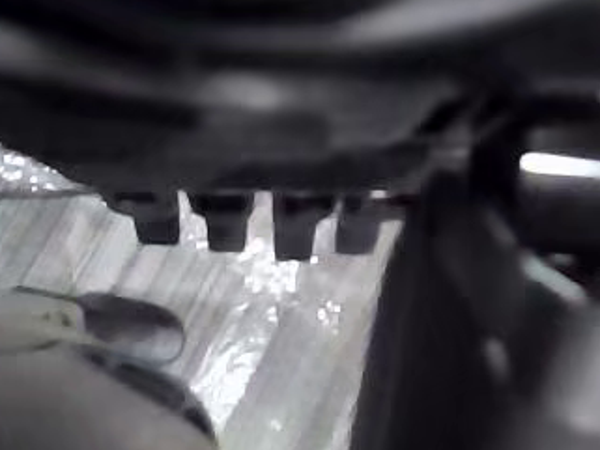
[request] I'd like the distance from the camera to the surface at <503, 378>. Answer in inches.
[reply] 1.7
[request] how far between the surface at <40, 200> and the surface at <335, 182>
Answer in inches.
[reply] 22.8
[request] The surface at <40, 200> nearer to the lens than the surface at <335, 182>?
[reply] No
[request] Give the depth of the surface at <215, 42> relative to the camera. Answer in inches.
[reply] 1.7
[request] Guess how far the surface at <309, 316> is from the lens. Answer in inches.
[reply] 25.1
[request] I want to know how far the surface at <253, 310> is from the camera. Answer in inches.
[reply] 24.3
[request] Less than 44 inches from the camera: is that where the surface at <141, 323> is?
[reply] Yes
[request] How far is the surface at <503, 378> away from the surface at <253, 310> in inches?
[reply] 23.0
